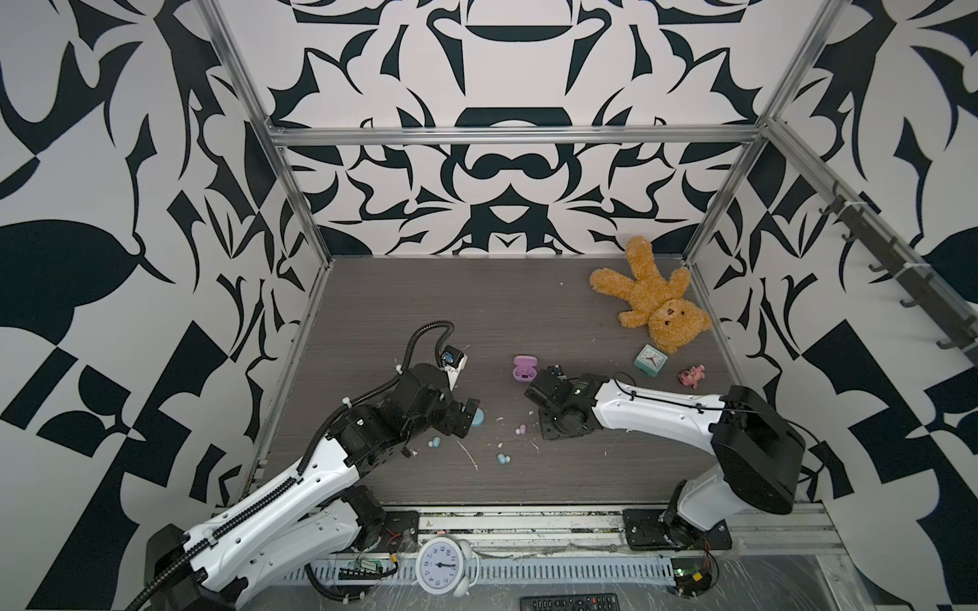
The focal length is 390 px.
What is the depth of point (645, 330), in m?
1.06
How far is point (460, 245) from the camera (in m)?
1.26
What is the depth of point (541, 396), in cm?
69.9
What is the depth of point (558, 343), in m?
1.04
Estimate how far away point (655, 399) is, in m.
0.54
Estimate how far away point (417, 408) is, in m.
0.57
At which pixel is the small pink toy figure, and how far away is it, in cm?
(690, 376), 94.6 cm
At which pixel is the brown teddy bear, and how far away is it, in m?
(675, 321), 0.981 m
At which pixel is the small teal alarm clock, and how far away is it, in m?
(649, 358), 0.991 m
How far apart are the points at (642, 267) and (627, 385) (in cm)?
56.7
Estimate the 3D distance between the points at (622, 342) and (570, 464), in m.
0.37
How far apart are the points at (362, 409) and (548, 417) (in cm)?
39.4
